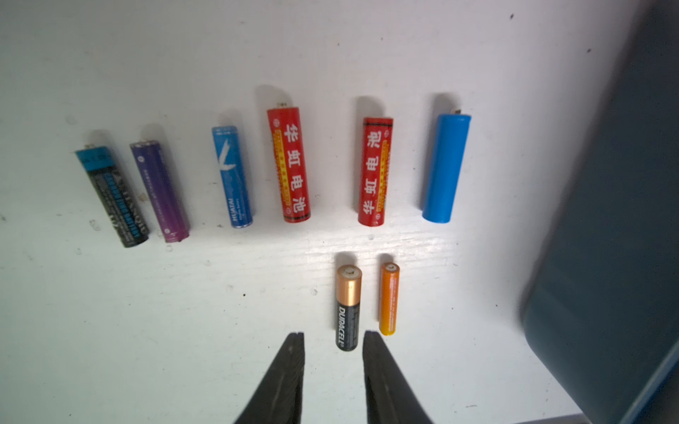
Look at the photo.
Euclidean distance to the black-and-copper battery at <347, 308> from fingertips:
36 millimeters
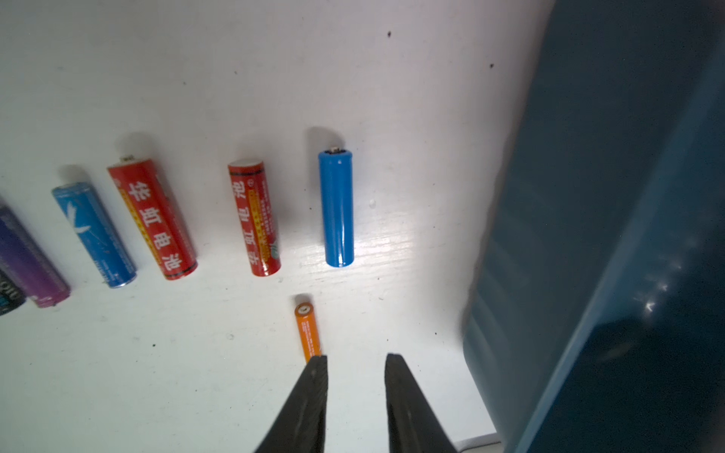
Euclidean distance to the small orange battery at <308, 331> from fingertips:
48 millimeters
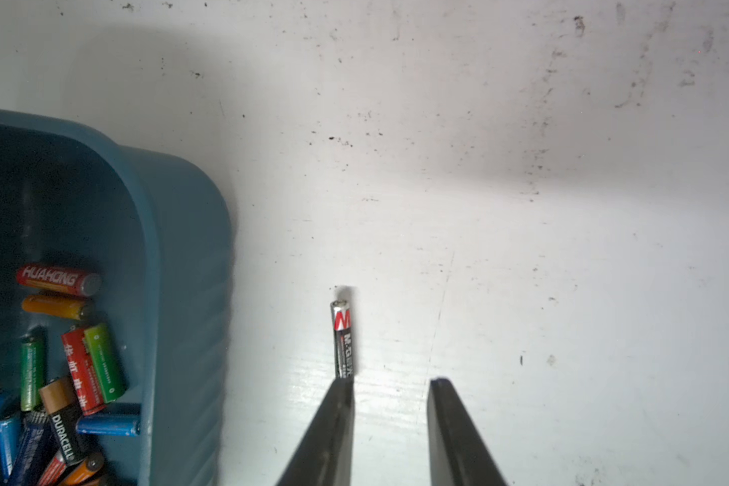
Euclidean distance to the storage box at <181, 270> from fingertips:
98 millimeters
